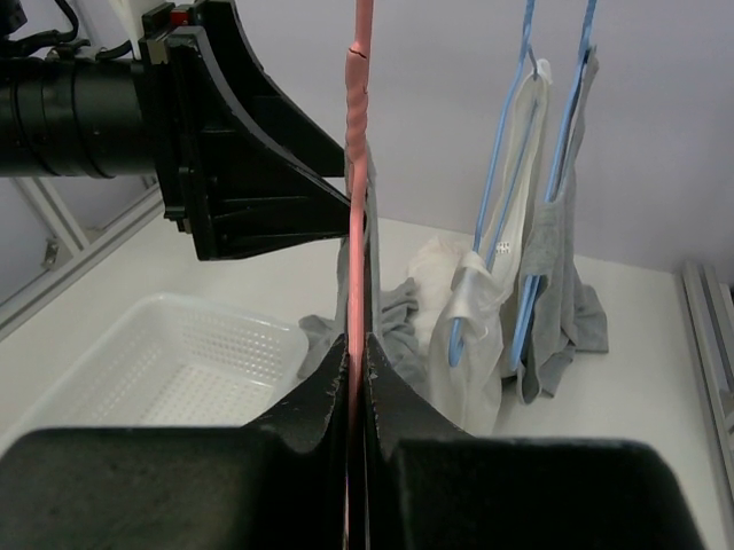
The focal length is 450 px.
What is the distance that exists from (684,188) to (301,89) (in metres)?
0.615

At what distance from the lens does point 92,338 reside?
0.707m

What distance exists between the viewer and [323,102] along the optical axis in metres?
0.767

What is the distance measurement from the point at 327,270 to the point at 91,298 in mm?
415

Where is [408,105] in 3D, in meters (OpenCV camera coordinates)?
(0.067, -0.277, 0.717)

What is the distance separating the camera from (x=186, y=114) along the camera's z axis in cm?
17.8

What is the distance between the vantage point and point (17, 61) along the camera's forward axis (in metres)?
0.200

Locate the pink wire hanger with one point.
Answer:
(360, 172)

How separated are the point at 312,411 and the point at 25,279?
0.896 meters

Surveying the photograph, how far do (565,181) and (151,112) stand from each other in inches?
12.99

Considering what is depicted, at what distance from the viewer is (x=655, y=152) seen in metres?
0.624

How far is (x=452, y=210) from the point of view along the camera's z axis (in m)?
0.819

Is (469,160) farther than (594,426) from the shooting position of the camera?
Yes

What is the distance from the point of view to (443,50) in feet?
2.104

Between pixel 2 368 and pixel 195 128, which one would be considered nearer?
pixel 195 128

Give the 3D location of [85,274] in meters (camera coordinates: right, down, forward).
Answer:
(-0.520, -0.008, 0.823)

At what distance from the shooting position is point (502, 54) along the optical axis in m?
0.616
